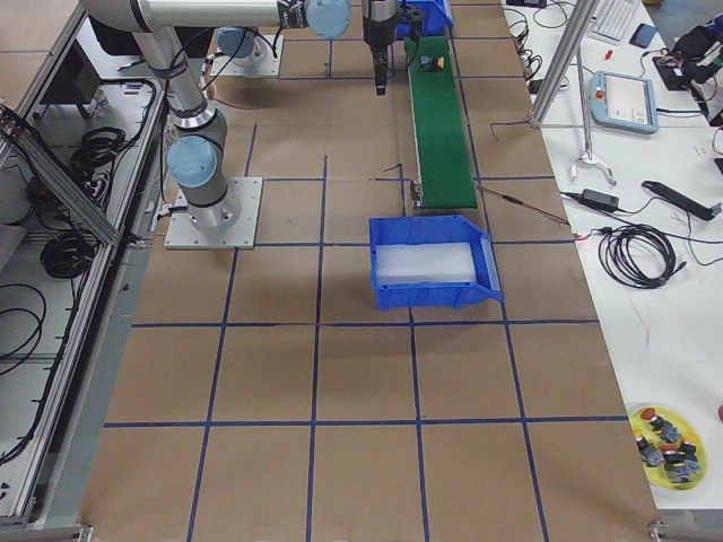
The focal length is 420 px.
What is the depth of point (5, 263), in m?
1.879
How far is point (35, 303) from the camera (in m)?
1.824
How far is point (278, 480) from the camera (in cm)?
89.0
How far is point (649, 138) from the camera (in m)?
1.465
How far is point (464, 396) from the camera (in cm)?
97.2
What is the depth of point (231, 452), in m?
0.917
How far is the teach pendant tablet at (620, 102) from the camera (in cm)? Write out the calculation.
Opposite edges: (586, 99), (654, 105)
True span: about 24.3 cm
Span in the image = sqrt((654 - 586)^2 + (105 - 99)^2) = 68 px
Depth = focal length * true span / span in the image = 420 * 24.3 / 68 = 150.1 cm
